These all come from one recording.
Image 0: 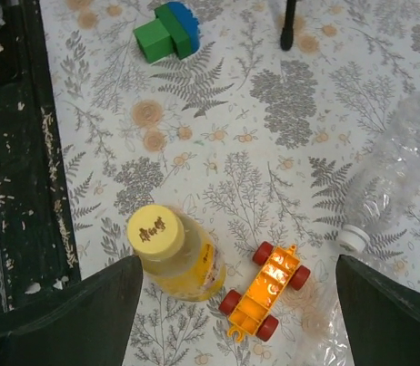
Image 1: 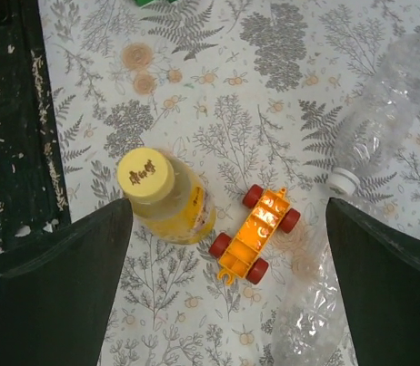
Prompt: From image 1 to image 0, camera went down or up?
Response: up

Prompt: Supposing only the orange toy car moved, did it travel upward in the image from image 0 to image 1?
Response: yes

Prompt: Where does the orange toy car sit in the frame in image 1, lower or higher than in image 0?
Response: higher

